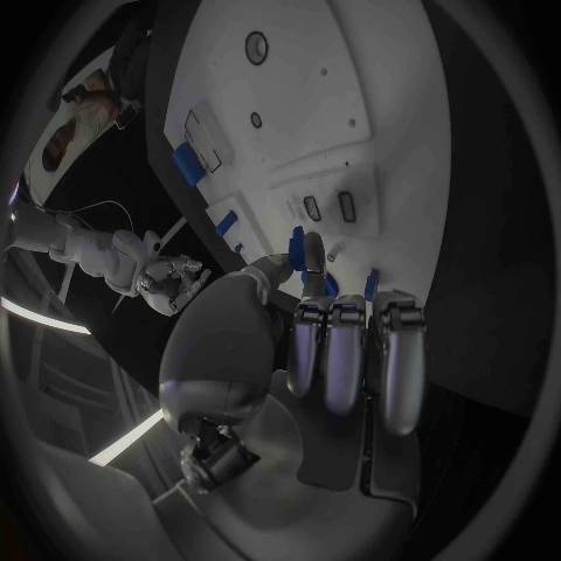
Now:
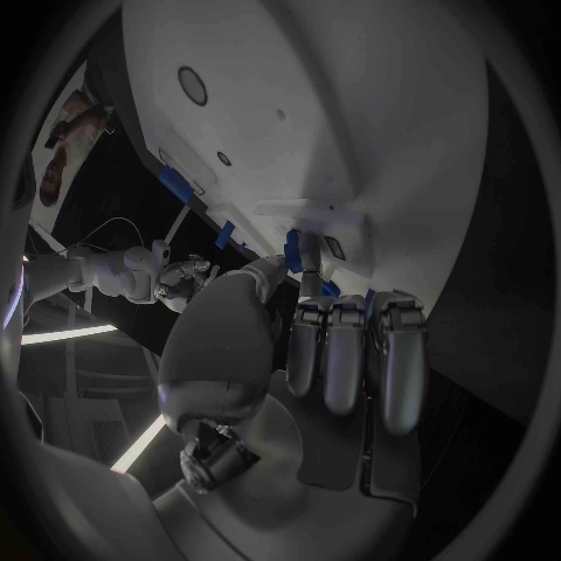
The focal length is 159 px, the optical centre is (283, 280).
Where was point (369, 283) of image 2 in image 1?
[375, 258]
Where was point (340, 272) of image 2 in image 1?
[344, 255]
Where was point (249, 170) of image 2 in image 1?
[279, 128]
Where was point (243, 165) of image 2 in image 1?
[275, 124]
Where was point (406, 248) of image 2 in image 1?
[410, 194]
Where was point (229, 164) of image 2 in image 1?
[260, 125]
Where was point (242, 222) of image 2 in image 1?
[246, 212]
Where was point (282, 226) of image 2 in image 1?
[294, 197]
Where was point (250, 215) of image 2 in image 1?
[257, 203]
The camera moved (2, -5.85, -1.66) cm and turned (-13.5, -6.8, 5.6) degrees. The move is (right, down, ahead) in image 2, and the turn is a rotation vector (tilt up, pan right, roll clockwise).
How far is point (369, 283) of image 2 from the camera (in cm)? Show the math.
Same point in image 1: (375, 258)
Lens distortion: too large to triangulate
Estimated depth ≈ 13.8 cm
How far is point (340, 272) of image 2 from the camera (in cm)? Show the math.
Same point in image 1: (344, 255)
Lens distortion: small
With the camera's turn undone = (344, 255) rotated by (13.5, 6.8, -5.6) degrees = (367, 204)
Disparity in y = 204 - 272 = -68 px
Pixels from centre = 204 - 280 = -76 px
Depth = (focal length × move down - pixels from centre × move ahead) / disparity = (159 × (-5.85) - (-76) × (-1.66)) / (-68) = (-930.15 - 126.16) / (-68) = -1056.31 / (-68) = 15.5 cm
